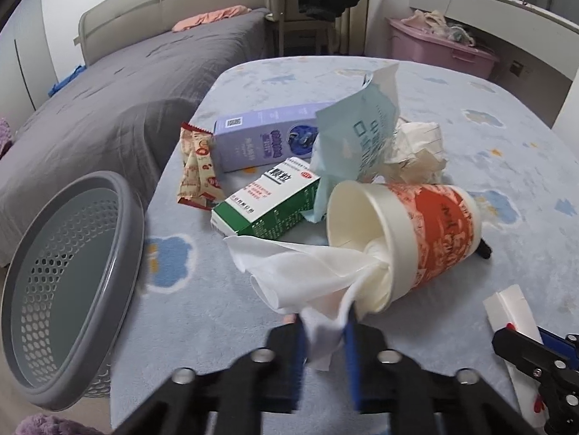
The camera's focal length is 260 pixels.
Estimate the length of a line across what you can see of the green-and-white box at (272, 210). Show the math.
Physical size ≈ 4.5 cm
Endpoints: (252, 181), (286, 231)
Apparent size = √((286 - 252)² + (231 - 181)²) = 60 px
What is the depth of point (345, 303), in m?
0.117
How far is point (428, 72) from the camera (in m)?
0.446
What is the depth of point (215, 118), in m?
0.293
